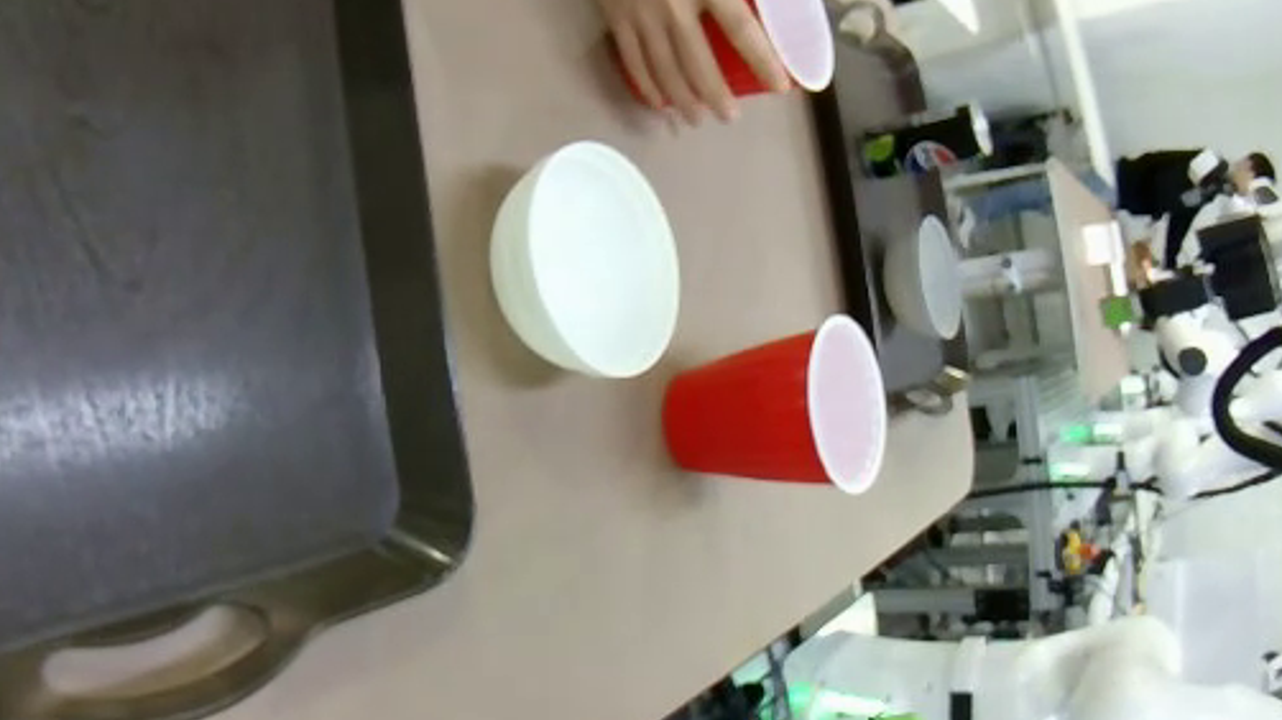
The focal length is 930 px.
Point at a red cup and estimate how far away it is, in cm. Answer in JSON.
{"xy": [787, 409], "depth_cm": 46.1}
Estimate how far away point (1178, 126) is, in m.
3.96
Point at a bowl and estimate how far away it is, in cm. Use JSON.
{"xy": [583, 248], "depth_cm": 43.5}
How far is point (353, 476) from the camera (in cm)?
37.2
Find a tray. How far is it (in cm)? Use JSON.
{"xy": [105, 358], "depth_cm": 29.2}
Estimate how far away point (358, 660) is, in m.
0.36
